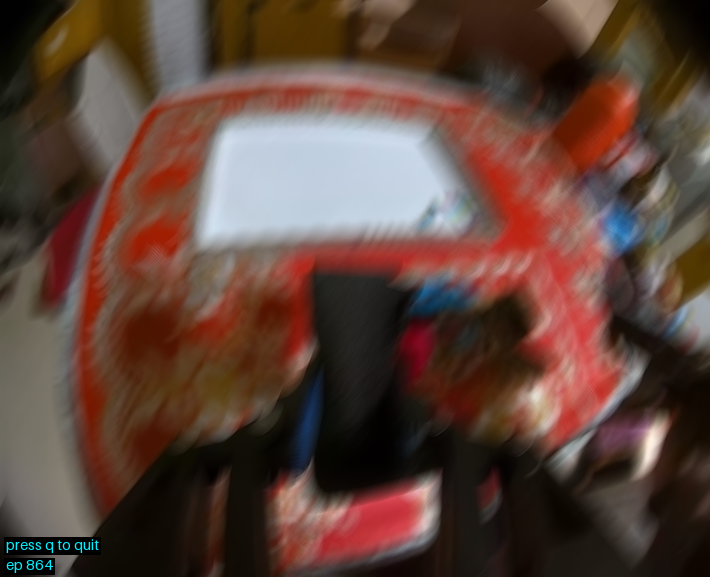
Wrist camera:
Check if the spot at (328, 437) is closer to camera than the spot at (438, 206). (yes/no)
Yes.
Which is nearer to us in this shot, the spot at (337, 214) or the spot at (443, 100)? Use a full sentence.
Comparing the spot at (337, 214) with the spot at (443, 100), the nearer to the camera is the spot at (337, 214).
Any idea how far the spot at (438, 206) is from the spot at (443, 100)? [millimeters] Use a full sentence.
The real-world distance between the spot at (438, 206) and the spot at (443, 100) is approximately 405 mm.
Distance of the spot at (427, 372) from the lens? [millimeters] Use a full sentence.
From the viewpoint of this photo, the spot at (427, 372) is 230 mm away.
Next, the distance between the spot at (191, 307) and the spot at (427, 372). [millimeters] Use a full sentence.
The Euclidean distance from the spot at (191, 307) to the spot at (427, 372) measures 217 mm.
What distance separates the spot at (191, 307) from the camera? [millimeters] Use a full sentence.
In camera coordinates, the spot at (191, 307) has a depth of 210 mm.
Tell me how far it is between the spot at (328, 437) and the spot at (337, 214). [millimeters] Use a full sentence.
From the spot at (328, 437) to the spot at (337, 214) it is 230 mm.
